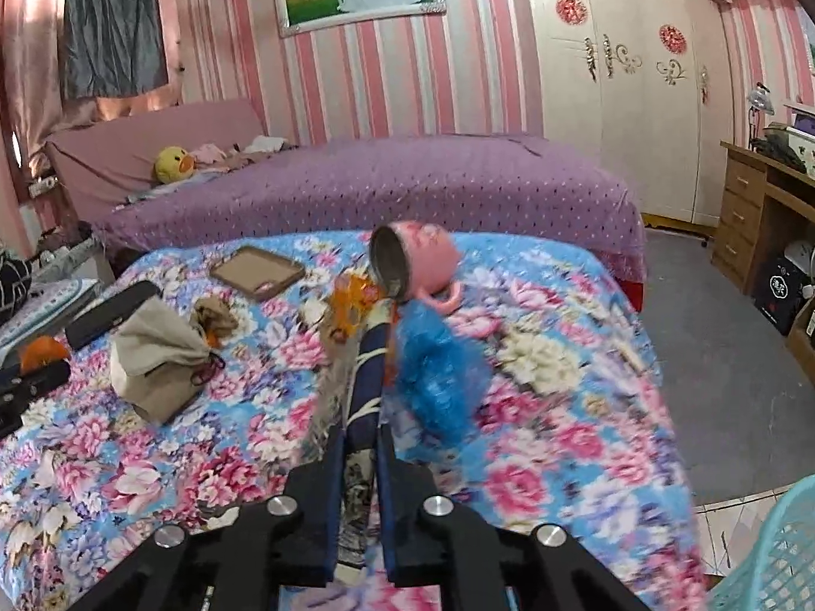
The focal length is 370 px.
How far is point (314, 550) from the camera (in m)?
0.064
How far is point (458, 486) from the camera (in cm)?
18.7
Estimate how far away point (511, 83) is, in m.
2.096
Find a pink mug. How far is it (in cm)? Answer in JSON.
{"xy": [414, 257], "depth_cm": 31.7}
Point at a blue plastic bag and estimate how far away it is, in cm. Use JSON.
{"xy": [444, 374], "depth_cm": 20.8}
